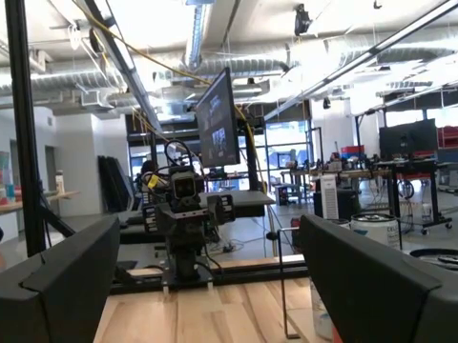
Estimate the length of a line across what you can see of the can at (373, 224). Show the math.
Physical size ≈ 6.7 cm
Edge pixels: (352, 216), (398, 233)
Size in pixels = √((398 − 352)² + (233 − 216)²) = 49 px
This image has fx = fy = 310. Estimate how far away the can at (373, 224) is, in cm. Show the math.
Depth = focal length × physical size ÷ size in pixels = 310 × 6.7 ÷ 49 = 42.4 cm
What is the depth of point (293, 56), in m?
3.893
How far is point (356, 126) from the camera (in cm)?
498.1
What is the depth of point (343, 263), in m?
0.081
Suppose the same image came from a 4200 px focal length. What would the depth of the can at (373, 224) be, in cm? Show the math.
Depth = focal length × physical size ÷ size in pixels = 4200 × 6.7 ÷ 49 = 574.3 cm
